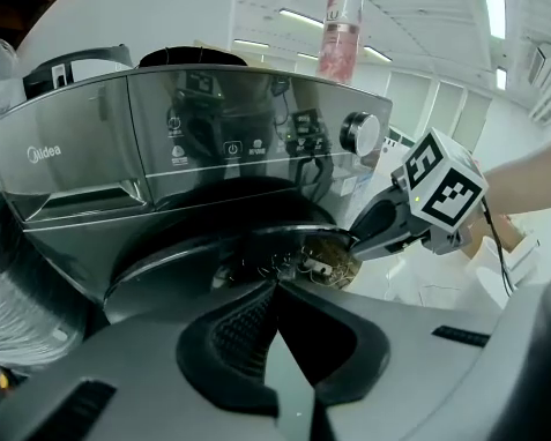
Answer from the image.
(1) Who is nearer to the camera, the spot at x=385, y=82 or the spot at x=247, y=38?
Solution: the spot at x=247, y=38
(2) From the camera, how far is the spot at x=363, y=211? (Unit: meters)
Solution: about 0.271 m
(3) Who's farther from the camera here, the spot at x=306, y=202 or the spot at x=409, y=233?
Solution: the spot at x=306, y=202
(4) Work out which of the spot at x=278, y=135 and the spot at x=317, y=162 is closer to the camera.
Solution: the spot at x=278, y=135
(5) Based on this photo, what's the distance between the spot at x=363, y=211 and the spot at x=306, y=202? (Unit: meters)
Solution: about 0.098 m
